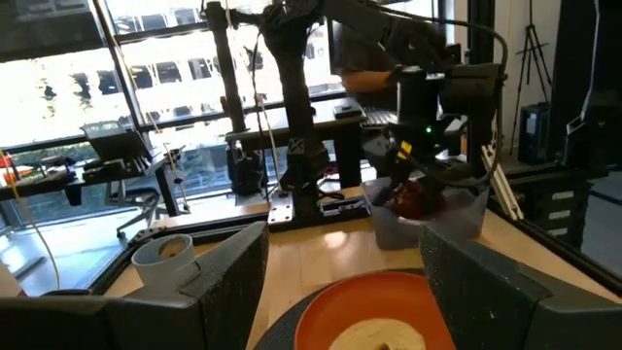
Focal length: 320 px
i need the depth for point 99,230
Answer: Roughly 2.95 m.
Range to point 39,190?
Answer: I'd estimate 1.77 m.
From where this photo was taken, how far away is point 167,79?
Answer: About 3.07 m from the camera.
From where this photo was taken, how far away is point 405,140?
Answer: Close to 0.46 m.
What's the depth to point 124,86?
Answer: It's roughly 3.00 m from the lens.
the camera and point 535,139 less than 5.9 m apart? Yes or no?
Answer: Yes.
